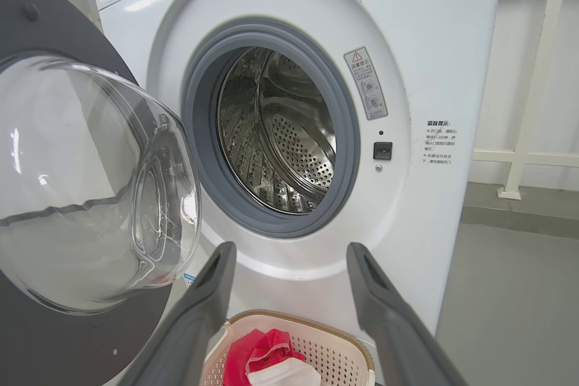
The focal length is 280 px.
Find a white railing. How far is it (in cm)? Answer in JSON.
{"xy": [519, 157], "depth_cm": 88.7}
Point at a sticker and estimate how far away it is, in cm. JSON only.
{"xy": [357, 57], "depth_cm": 32.0}
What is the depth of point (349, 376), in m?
0.48
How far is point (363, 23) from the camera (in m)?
0.30
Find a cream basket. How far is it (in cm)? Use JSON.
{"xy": [334, 351], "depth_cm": 48.9}
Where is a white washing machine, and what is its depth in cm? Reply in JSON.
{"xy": [294, 157], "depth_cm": 78.5}
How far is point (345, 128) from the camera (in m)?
0.36
